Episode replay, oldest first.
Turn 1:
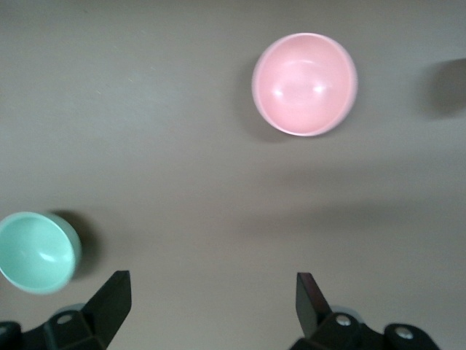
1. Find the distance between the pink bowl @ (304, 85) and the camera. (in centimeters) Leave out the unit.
42.2
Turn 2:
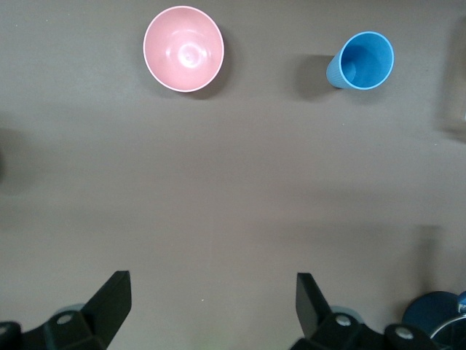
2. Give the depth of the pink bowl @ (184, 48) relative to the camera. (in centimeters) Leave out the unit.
50.6
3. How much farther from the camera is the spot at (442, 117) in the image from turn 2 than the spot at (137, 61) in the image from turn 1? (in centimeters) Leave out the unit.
9.1
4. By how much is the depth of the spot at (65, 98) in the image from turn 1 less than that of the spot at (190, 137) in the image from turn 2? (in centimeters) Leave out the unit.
8.6
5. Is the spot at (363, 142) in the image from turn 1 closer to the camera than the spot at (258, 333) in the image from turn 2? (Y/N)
Y
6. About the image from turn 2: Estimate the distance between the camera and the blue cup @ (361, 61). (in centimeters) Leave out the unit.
49.5
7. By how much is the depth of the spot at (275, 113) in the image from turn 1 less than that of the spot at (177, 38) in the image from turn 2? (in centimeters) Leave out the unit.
8.6
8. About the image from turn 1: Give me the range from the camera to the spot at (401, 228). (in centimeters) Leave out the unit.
45.8
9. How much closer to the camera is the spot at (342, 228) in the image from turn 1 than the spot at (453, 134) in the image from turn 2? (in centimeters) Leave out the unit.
7.7
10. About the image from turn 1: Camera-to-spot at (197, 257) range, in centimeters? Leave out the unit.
49.1
